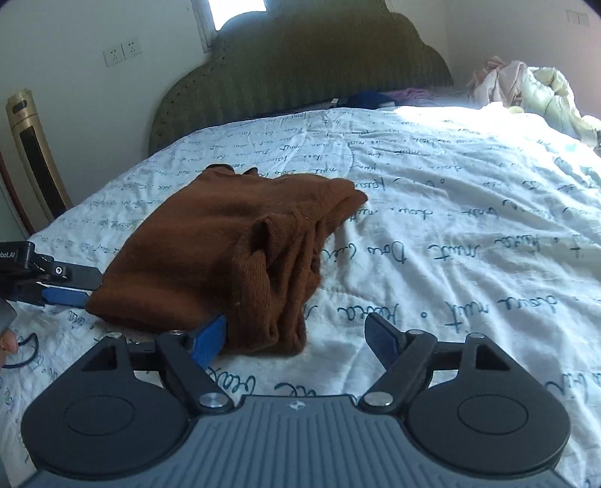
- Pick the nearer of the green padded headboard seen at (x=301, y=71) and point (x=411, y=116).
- point (x=411, y=116)
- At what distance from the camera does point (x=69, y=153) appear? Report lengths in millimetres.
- ~886 millimetres
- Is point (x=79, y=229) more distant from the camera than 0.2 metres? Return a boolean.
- true
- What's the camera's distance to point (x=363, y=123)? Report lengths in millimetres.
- ~577 millimetres
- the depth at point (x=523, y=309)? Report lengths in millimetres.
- ~136 millimetres
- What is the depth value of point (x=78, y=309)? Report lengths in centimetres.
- ~22.9 centimetres
